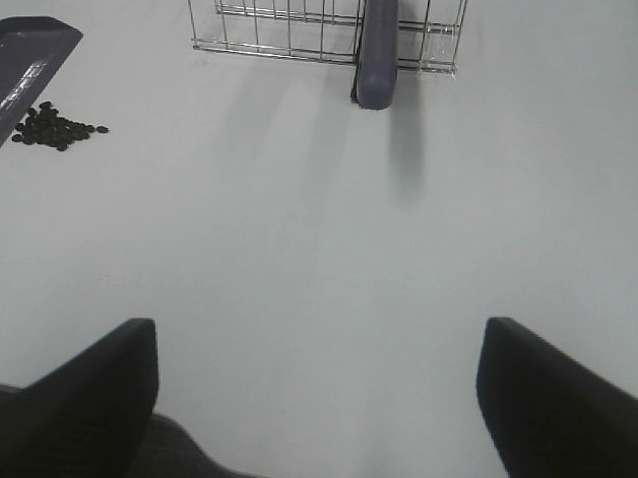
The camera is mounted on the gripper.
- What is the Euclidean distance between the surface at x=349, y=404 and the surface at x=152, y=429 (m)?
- About 0.130 m
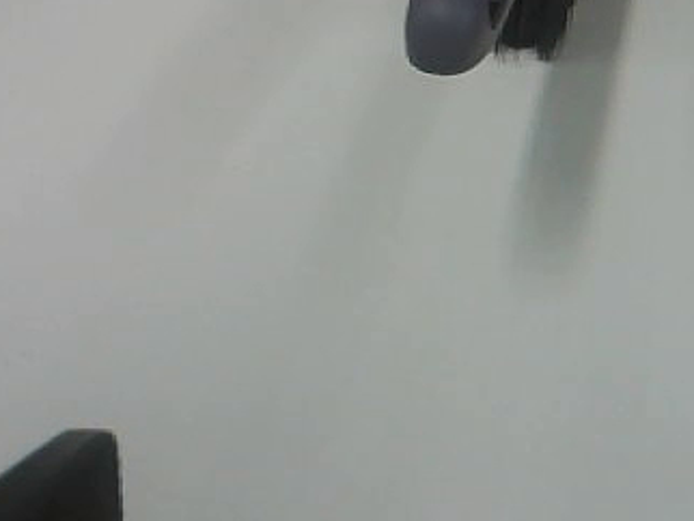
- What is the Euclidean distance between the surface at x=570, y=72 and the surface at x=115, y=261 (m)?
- About 0.218 m
